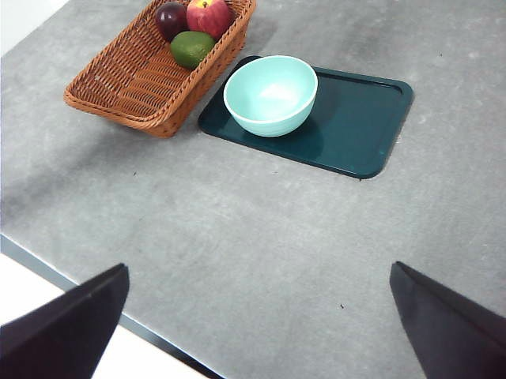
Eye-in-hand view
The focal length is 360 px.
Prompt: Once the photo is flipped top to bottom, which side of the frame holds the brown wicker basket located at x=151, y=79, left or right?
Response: left

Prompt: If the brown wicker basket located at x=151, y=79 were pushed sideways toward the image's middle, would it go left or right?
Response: right

